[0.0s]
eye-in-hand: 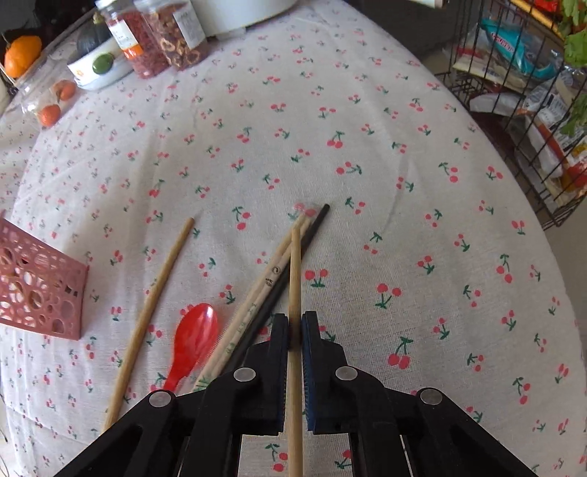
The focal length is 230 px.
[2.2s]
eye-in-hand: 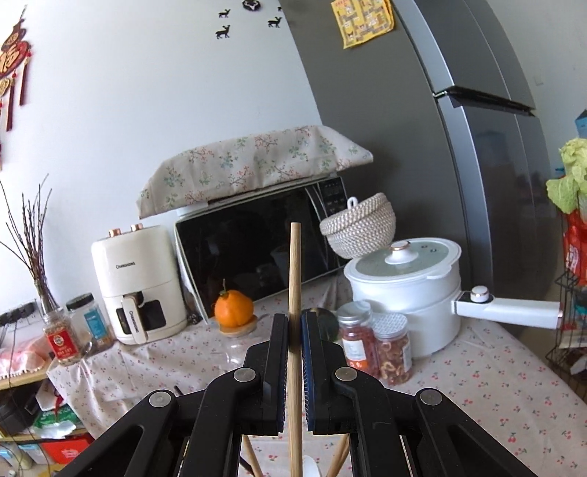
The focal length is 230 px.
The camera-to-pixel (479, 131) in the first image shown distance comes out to eighteen centimetres.
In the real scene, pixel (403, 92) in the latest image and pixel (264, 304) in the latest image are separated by seventy centimetres, point to point.
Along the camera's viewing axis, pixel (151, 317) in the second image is sixty centimetres out.
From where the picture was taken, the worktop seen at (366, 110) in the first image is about twenty centimetres away.
